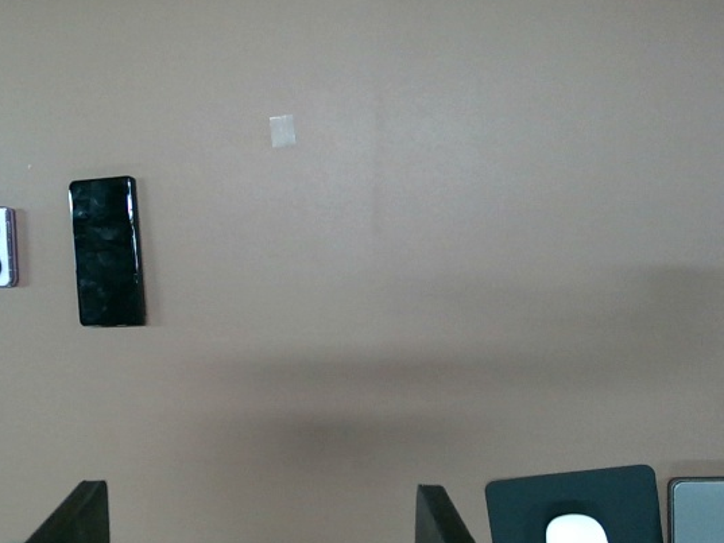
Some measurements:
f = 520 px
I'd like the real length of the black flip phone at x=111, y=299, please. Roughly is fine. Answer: It measures roughly 16 centimetres.
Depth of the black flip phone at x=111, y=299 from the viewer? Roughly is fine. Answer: I'd say 56 centimetres.
